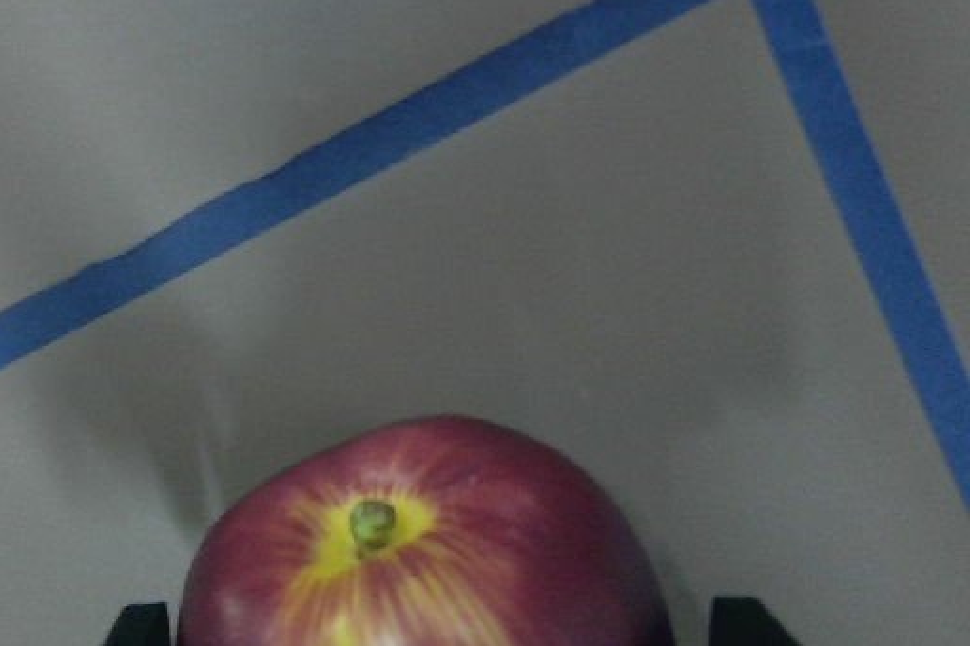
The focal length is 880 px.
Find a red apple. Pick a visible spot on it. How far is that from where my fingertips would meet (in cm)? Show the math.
Where the fingertips would meet: at (434, 619), depth ≈ 16.0 cm
Red apple: at (430, 589), depth ≈ 13.5 cm
Ahead = object depth - fingertip depth = 13.5 - 16.0 = -2.5 cm
Right of the fingertips ≈ -0.3 cm
Down from the fingertips ≈ -1.4 cm
Total distance = √(ahead² + right² + down²) = √((-2.5)² + (-0.3)² + (-1.4)²) = 2.9 cm
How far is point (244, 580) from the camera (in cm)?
14.4
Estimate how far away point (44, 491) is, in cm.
17.5
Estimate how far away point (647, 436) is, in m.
0.169
